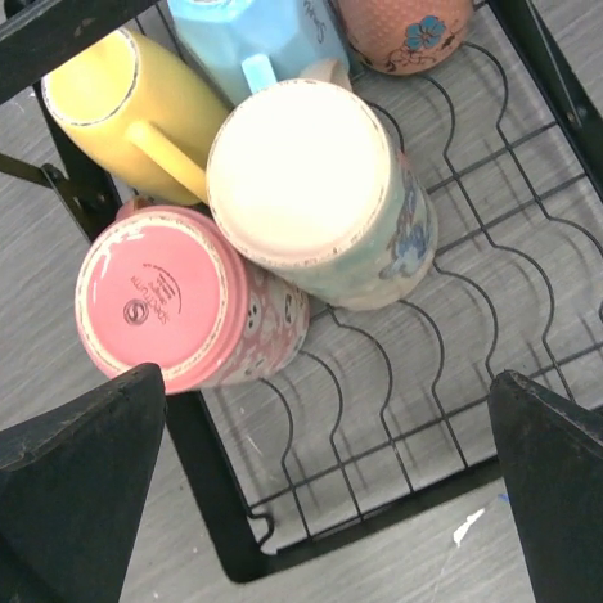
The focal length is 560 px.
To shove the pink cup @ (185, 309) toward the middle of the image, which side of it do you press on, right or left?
left
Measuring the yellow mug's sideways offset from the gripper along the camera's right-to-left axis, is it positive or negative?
positive
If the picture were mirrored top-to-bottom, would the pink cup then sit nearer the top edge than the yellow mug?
yes
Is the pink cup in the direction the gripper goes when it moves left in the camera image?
yes
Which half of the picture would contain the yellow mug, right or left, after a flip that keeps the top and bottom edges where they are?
right
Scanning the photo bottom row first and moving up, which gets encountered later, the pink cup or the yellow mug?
the yellow mug
